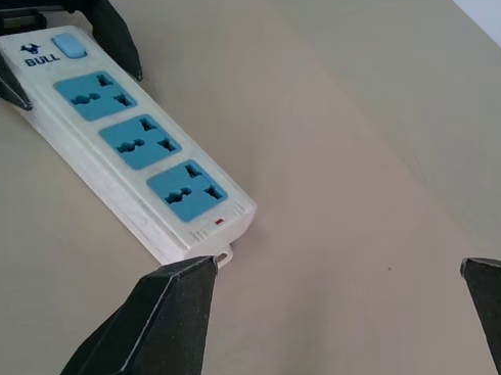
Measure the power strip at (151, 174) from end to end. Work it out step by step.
True size ≈ 17.9 cm
Edges: (17, 34), (231, 258)
Apparent size = sqrt((231 - 17)^2 + (258 - 34)^2) = 310 px
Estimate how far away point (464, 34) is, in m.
0.536
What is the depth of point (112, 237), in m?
0.236
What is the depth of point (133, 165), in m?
0.216
